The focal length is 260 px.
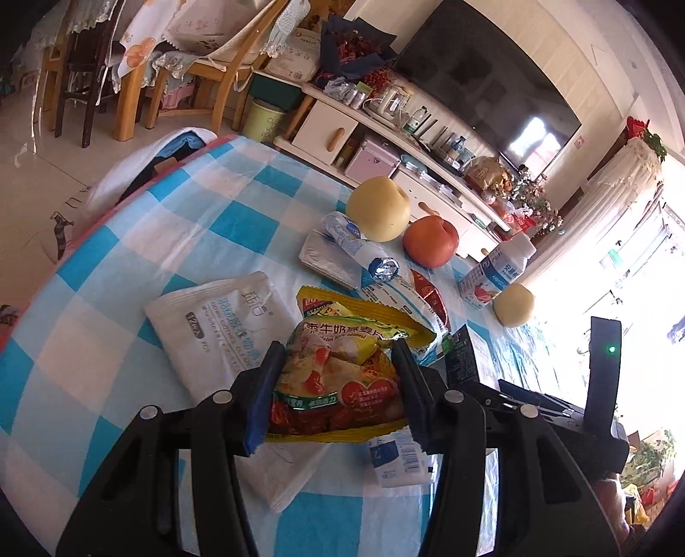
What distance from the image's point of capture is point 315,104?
1100 mm

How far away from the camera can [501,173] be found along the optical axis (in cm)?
137.9

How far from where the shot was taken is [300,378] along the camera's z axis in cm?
9.3

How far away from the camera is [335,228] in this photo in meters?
0.263

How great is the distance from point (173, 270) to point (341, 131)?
4.167 feet

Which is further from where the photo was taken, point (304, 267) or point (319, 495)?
point (304, 267)

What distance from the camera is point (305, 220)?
0.290 metres

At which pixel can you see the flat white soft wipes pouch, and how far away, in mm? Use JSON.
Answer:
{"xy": [218, 330], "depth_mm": 149}

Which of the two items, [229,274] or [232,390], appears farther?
[229,274]

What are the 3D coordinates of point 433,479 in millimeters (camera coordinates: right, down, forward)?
(62, 130, 126)

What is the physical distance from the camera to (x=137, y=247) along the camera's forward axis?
0.512ft

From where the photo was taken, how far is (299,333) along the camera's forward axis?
10.7 cm

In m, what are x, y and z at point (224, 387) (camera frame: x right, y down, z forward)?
(-0.064, 0.061, 0.128)

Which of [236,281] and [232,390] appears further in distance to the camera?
[236,281]

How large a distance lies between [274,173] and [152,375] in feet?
0.951

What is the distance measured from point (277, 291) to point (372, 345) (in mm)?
108

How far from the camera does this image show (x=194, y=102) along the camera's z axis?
4.225 ft

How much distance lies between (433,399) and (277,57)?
1.611 m
